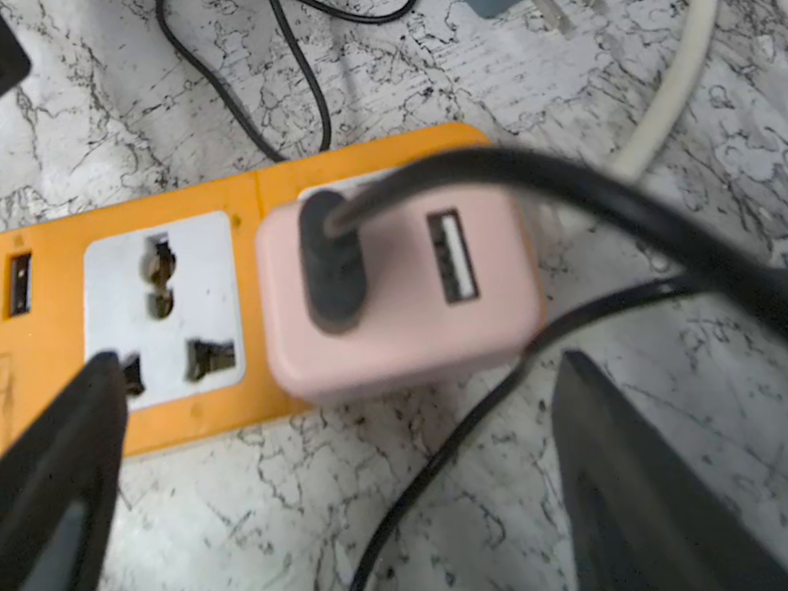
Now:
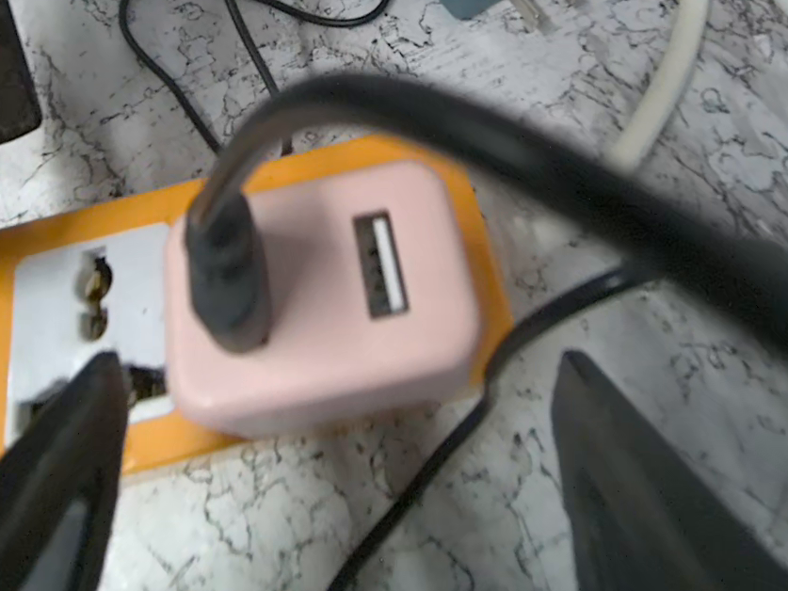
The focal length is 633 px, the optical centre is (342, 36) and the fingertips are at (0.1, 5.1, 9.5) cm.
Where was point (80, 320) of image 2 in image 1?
[148, 300]
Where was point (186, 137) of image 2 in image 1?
[226, 127]
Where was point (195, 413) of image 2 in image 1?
[289, 383]
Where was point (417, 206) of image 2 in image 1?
[483, 205]
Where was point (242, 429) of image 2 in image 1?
[320, 398]
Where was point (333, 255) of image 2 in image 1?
[412, 247]
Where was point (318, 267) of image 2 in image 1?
[400, 258]
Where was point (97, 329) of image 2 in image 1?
[164, 309]
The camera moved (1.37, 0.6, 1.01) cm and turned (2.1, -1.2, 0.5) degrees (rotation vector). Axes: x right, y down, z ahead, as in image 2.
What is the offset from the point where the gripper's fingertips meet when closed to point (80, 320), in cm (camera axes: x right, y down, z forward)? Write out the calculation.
In image 1: (148, 300)
Lens distortion: small
With the camera's turn undone = (148, 300) rotated by (-2.1, 1.2, -0.5) degrees = (162, 328)
Disparity in x = 162 - 80 = 82 px
Pixels from centre = 162 - 342 = -180 px
Depth = (focal length * move right - pixels from centre * move ahead) / disparity = (633 * 1.37 - (-180) * 1.01) / 82 = (867.21 - (-181.8)) / 82 = 1049.01 / 82 = 12.8 cm
Right of the camera: about -5.3 cm
Down from the camera: about 5.4 cm
Offset = (right, down, depth) - fingertips = (-5.3, 5.4, 12.8) - (0.1, 5.1, 9.5) = (-5.4, 0.3, 3.3) cm
Is that point where the fingertips would close? no
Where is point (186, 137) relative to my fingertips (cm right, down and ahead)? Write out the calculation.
In image 1: (226, 127)
Lens distortion: small
With the camera's turn undone = (226, 127) rotated by (-2.1, 1.2, -0.5) degrees = (240, 151)
Disparity in x = 240 - 186 = 54 px
Pixels from centre = 240 - 342 = -102 px
Depth = (focal length * move right - pixels from centre * move ahead) / disparity = (633 * 1.37 - (-102) * 1.01) / 54 = (867.21 - (-103.02)) / 54 = 970.23 / 54 = 18.0 cm
Right of the camera: about -4.4 cm
Down from the camera: about 2.7 cm
Offset = (right, down, depth) - fingertips = (-4.4, 2.7, 18.0) - (0.1, 5.1, 9.5) = (-4.5, -2.4, 8.5) cm
Is that point where the fingertips would close? no
